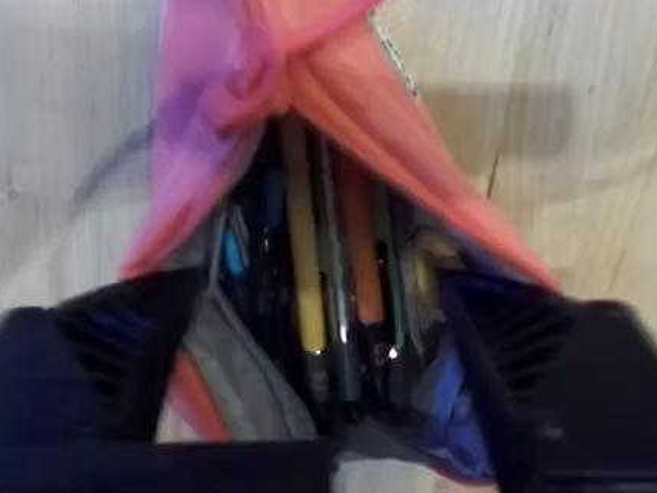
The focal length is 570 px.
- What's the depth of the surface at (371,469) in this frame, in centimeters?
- 29.3 centimeters
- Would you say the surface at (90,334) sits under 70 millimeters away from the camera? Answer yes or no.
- no
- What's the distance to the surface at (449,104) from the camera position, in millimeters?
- 239 millimeters
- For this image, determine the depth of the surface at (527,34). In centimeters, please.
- 23.1 centimeters
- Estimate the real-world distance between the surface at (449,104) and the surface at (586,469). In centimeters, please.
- 16.3 centimeters
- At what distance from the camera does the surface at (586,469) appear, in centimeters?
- 11.3 centimeters
